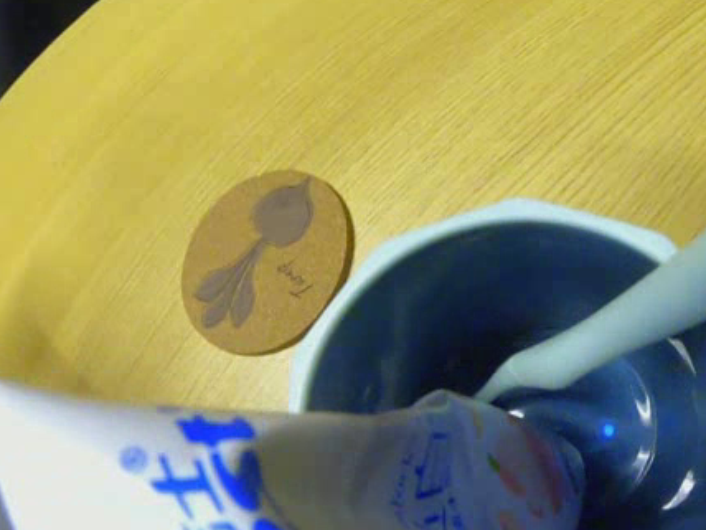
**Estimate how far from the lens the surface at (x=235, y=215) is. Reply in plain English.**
As far as I can tell, the surface at (x=235, y=215) is 24.3 centimetres from the camera.

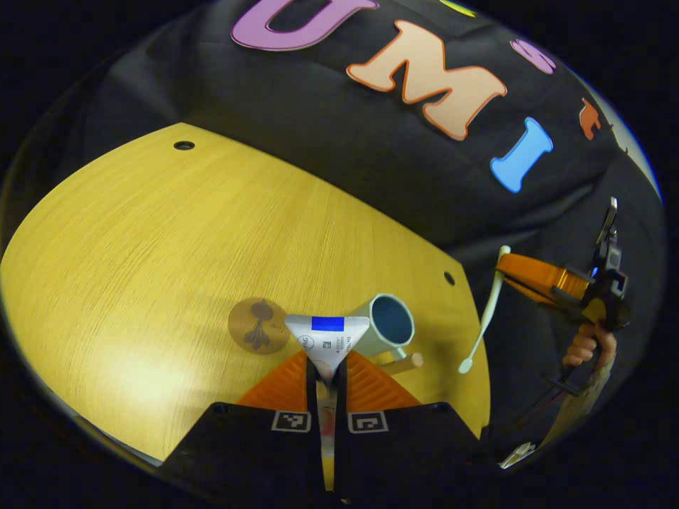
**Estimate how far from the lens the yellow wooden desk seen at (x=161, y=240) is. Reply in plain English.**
As far as I can tell, the yellow wooden desk seen at (x=161, y=240) is 24.3 centimetres from the camera.

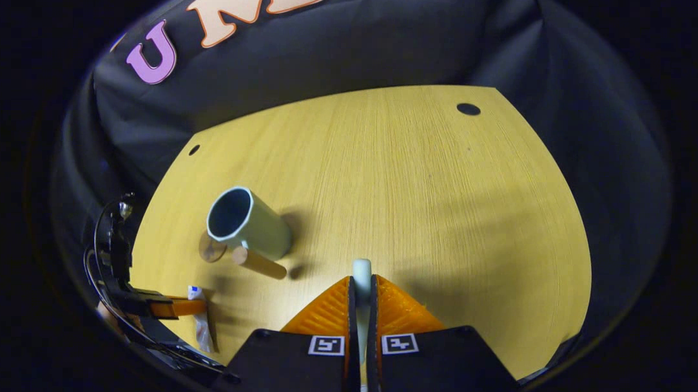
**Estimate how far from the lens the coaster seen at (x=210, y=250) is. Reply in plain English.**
As far as I can tell, the coaster seen at (x=210, y=250) is 30.5 centimetres from the camera.

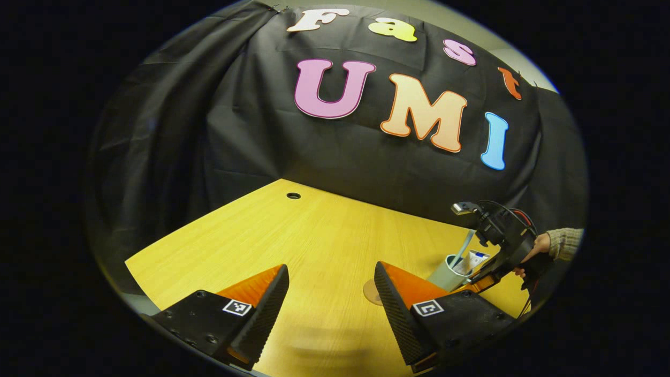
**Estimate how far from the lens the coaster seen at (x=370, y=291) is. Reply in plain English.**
As far as I can tell, the coaster seen at (x=370, y=291) is 26.4 centimetres from the camera.

